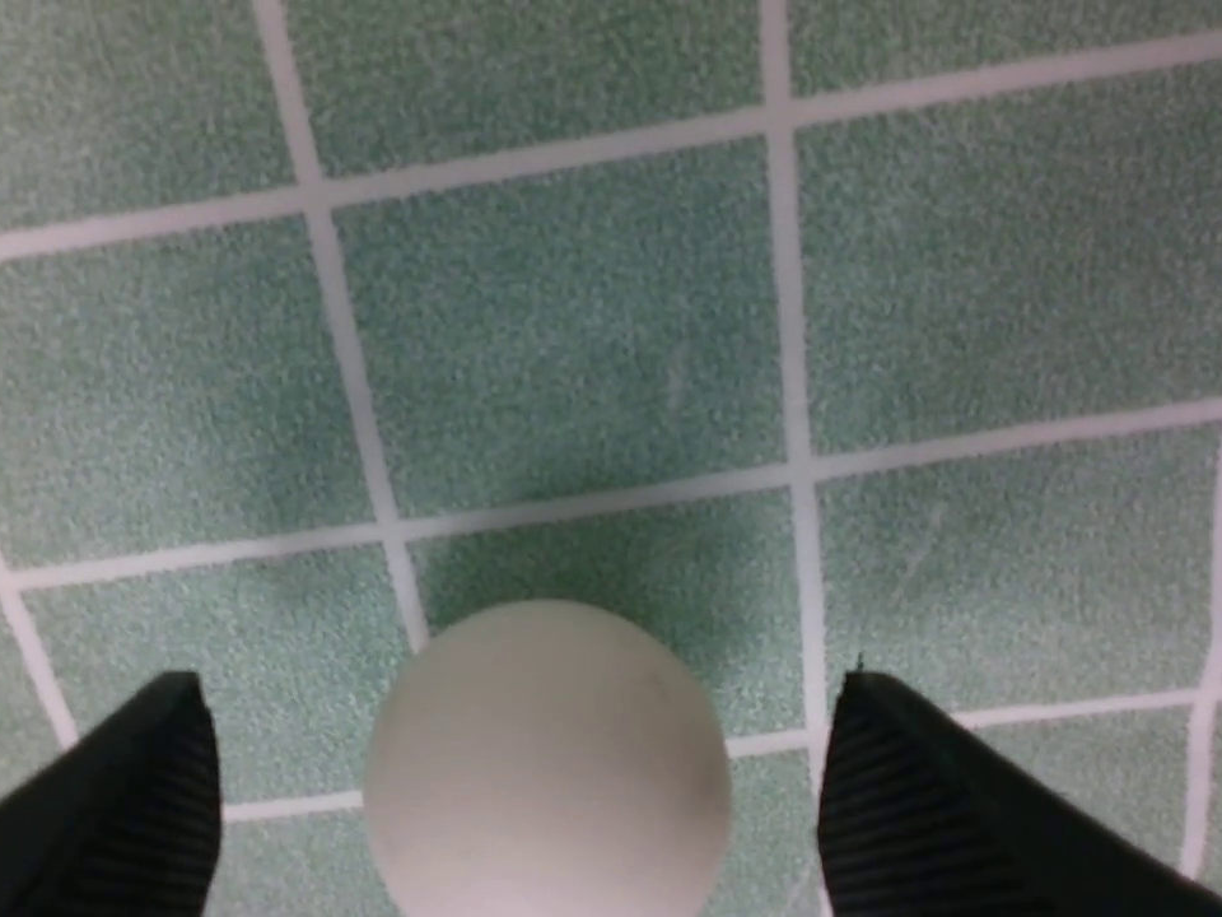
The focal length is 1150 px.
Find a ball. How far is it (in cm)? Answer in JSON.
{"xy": [545, 787], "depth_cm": 11.3}
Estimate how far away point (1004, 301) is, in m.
0.122
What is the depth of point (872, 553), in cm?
13.5
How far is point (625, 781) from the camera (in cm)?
11.3
